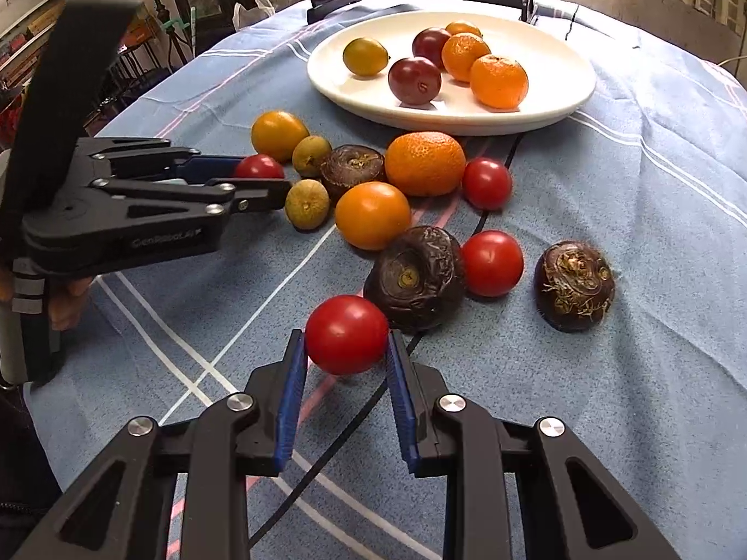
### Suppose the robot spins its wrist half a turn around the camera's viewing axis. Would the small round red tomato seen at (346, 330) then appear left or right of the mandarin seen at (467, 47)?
right

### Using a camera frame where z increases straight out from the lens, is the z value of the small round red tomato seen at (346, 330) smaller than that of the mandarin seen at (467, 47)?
yes

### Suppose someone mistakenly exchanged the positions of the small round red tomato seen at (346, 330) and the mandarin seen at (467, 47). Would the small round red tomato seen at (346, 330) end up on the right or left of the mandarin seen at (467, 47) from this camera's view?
right

